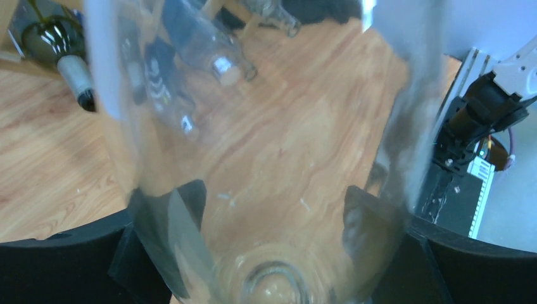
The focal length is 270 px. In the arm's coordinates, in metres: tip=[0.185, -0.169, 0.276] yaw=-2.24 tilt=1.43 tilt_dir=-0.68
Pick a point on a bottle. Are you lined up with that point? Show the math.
Bottle: pixel (45, 28)
Spot straight below the gripper: (256, 270)
Offset right in the image ≈ -0.264 m
Offset up in the image ≈ 0.222 m
Image right, in the arm's axes = (cos(yaw), sin(yaw)) = (cos(-2.24), sin(-2.24)) = (-0.620, -0.784)
Image up, in the arm's axes = (-sin(yaw), cos(yaw)) = (0.784, -0.620)
Move = offset right · image right + offset up · image up = -0.264 · (-0.620, -0.784) + 0.222 · (0.784, -0.620) = (0.338, 0.069) m
Goal = tip + move = (0.185, -0.169) + (0.338, 0.069) = (0.523, -0.100) m
Length of the move = √(0.338² + 0.069²) = 0.345 m
Lined up (within 0.02 m)? 0.345 ≥ 0.02, so no
